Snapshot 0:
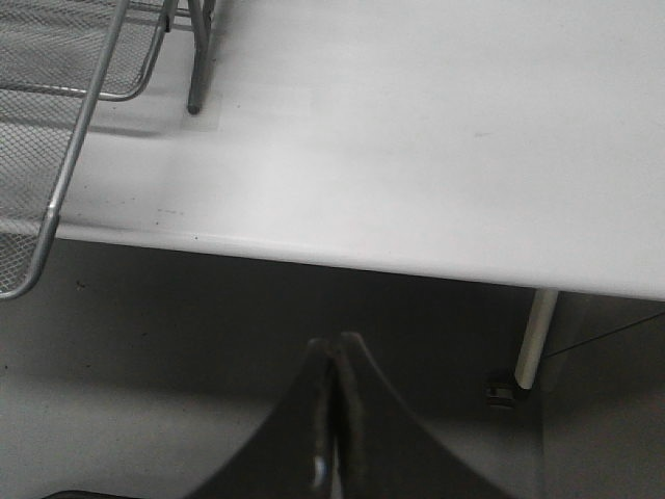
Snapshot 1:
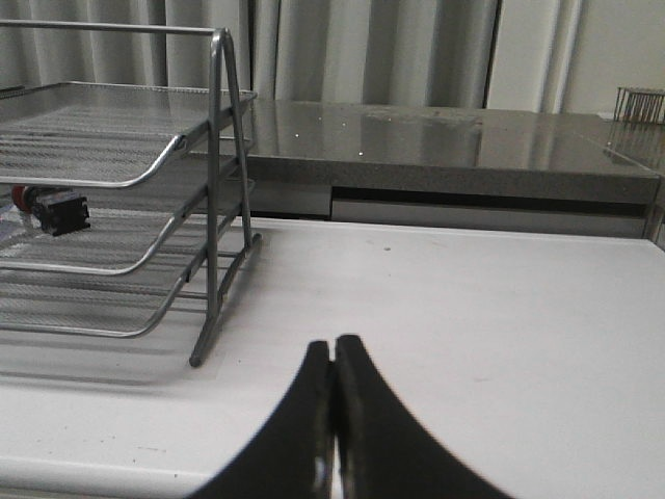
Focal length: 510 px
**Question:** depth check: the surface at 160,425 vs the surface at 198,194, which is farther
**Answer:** The surface at 198,194

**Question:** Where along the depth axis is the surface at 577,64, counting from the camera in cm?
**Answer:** About 117.2 centimeters

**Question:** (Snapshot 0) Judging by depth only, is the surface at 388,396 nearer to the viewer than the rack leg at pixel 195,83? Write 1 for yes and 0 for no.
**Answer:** 1

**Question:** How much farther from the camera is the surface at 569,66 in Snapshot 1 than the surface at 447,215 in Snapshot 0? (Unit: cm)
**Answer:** 76.2 centimeters

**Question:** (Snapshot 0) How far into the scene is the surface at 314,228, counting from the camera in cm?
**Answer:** About 39.3 centimeters

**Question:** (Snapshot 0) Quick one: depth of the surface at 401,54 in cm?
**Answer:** About 46.0 centimeters

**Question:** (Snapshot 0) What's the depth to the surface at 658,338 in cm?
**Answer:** About 58.0 centimeters

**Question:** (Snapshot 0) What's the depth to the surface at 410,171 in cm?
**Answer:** About 41.6 centimeters

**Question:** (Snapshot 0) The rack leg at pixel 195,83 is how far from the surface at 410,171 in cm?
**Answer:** About 19.1 centimeters

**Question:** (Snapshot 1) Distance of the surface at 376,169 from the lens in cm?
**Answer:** About 71.4 centimeters

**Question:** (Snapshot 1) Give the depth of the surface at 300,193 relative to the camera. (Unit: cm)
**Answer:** About 73.8 centimeters

